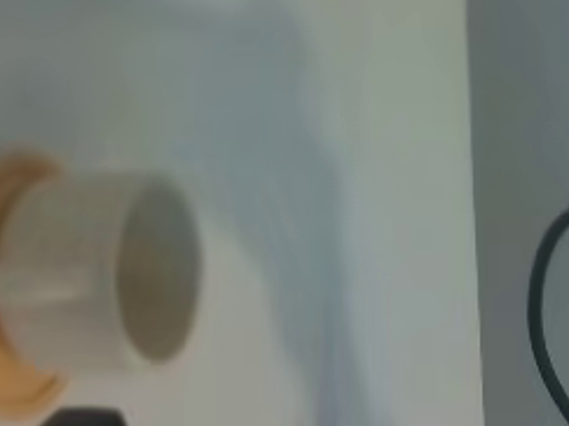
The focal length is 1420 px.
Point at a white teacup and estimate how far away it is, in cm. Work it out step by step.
Location: (94, 277)
Endpoints: (91, 174), (91, 370)
Apparent size = 370 - 174 = 196 px
Physical size ~ 5.2 cm
Distance from the camera = focal length * physical size / apparent size = 1420 * 5.2 / 196 = 37.7 cm
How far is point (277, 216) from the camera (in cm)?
52.2
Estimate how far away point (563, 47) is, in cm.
91.8
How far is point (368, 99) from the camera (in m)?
0.620
